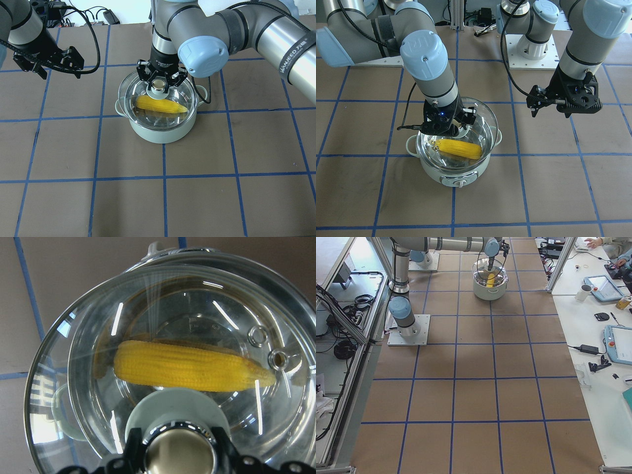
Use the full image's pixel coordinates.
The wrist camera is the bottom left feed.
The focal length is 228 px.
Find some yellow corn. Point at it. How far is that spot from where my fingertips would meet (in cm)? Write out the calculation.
Where the fingertips would meet: pixel (176, 440), depth: about 16.0 cm
Yellow corn: pixel (187, 367), depth: about 24.5 cm
Forward = object depth - fingertip depth = 24.5 - 16.0 = 8.5 cm
Right of the fingertips: about 1.8 cm
Down from the fingertips: about -4.6 cm
Total distance = sqrt(forward^2 + right^2 + down^2) = sqrt(8.5^2 + 1.8^2 + (-4.6)^2) = 9.8 cm
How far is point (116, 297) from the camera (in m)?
0.20
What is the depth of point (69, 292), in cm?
34.4
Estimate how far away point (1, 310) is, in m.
0.37
